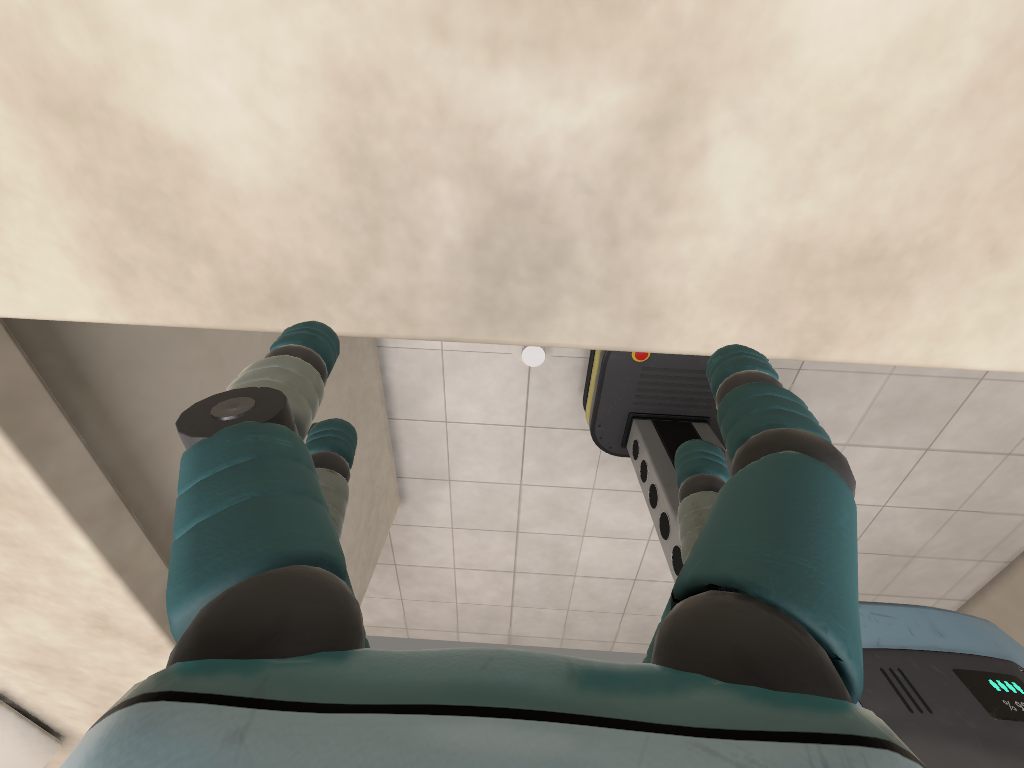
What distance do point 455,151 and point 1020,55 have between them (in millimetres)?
264

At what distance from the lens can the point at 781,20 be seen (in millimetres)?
166

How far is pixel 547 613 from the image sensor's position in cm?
202.6

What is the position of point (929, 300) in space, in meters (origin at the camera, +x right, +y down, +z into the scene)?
(0.252, -0.050, 0.225)

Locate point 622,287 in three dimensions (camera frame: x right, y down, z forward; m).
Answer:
(0.068, -0.059, 0.228)

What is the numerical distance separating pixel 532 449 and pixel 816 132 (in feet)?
4.371

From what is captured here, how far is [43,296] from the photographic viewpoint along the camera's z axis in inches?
9.70

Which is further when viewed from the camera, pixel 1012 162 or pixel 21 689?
pixel 21 689

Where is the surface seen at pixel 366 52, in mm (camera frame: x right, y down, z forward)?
(-69, -158, 178)

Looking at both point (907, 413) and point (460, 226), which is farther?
point (907, 413)

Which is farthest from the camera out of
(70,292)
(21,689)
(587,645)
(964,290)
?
(587,645)

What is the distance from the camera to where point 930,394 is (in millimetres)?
1271

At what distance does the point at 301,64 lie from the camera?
0.593ft

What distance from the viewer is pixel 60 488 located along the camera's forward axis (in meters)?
0.355

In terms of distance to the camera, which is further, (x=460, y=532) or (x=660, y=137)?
(x=460, y=532)

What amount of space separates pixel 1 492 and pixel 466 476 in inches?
49.85

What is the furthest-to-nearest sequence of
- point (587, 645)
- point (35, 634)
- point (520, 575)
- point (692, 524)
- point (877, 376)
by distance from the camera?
point (587, 645) > point (520, 575) > point (877, 376) > point (35, 634) > point (692, 524)

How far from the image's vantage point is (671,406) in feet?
3.434

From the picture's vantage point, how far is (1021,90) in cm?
17.5

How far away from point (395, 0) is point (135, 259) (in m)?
0.215

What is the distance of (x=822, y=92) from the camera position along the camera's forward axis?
0.178 metres

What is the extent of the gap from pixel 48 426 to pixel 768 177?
23.64 inches

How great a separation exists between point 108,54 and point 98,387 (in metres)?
0.405
